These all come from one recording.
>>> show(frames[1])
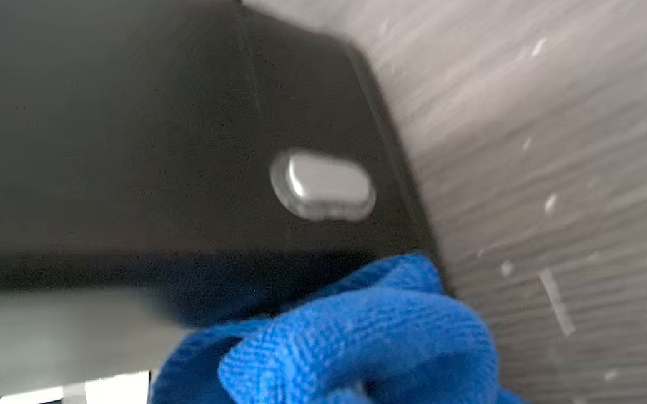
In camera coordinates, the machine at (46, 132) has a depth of 9 centimetres.
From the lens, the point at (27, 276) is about 8 centimetres away.
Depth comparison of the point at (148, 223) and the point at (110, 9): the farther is the point at (110, 9).
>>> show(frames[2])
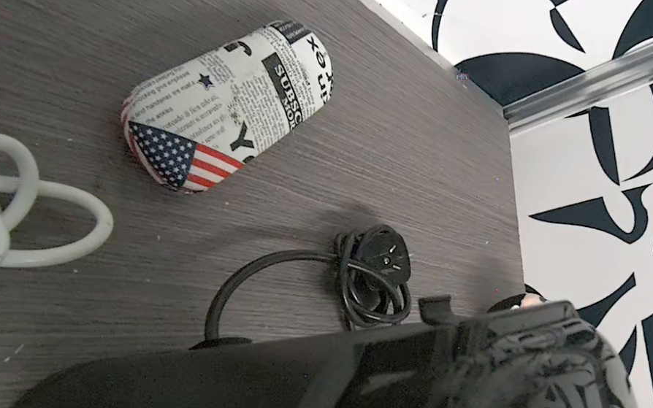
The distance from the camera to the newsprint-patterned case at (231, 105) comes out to 31 centimetres.
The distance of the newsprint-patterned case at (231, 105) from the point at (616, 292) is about 53 centimetres.
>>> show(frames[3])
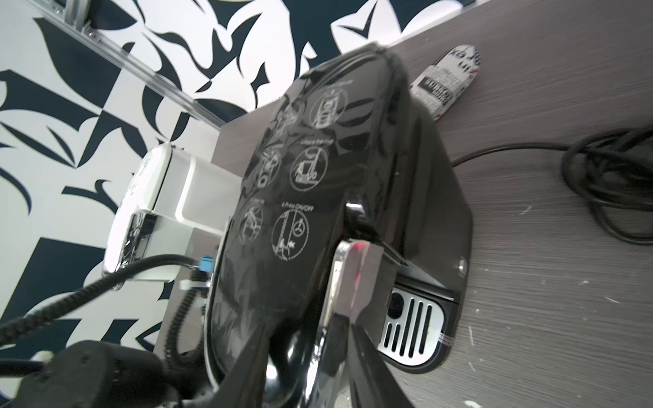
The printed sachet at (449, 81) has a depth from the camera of 29 centimetres.
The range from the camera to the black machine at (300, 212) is 11 centimetres.
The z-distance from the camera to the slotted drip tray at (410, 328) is 25 centimetres.
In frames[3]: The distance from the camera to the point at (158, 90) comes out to 71 centimetres.
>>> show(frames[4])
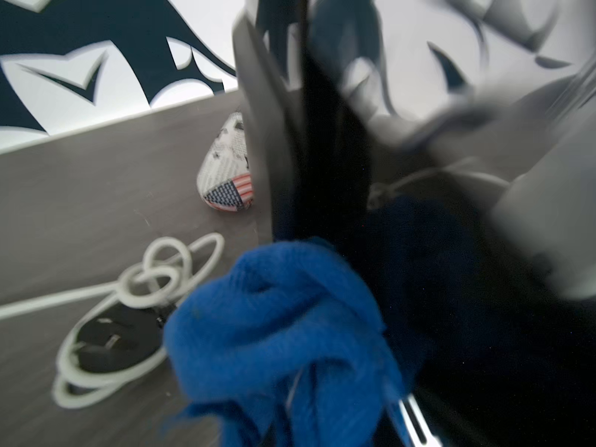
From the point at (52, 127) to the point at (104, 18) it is 15 centimetres.
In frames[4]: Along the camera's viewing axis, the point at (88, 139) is 34 centimetres out.
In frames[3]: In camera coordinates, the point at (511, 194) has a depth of 24 centimetres.
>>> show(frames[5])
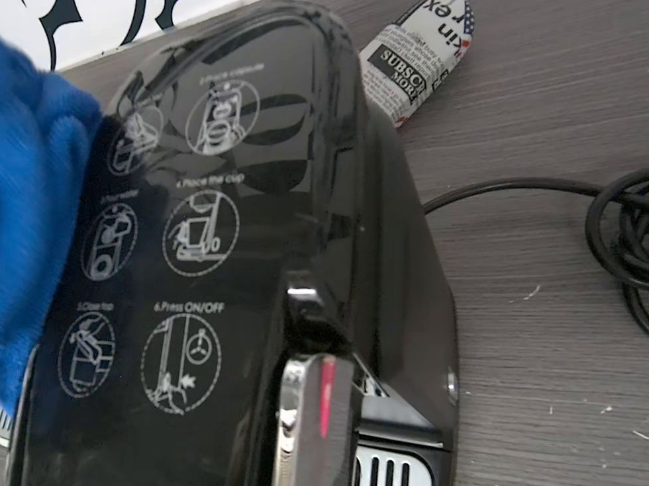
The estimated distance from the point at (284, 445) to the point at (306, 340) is 2 centimetres.
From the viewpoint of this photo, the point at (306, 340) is 10 centimetres away.
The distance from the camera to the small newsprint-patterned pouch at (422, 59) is 35 centimetres.
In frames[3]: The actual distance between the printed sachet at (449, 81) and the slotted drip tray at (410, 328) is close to 28 centimetres.
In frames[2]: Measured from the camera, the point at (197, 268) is 31 centimetres away.
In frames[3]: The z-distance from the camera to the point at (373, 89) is 12 centimetres.
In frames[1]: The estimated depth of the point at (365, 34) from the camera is 17 centimetres.
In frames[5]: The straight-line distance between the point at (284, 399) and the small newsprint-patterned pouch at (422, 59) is 31 centimetres.
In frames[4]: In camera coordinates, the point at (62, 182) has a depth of 30 centimetres.
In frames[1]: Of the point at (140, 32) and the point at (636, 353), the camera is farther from the point at (140, 32).
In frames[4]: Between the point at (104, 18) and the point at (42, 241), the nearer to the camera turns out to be the point at (42, 241).
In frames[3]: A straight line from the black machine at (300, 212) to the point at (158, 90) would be 84 centimetres long.
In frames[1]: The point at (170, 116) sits 11 centimetres from the camera.
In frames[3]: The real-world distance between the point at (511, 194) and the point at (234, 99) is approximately 74 centimetres.
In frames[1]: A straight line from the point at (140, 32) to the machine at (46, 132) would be 4 centimetres long.
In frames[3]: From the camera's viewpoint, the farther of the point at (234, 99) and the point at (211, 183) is the point at (234, 99).
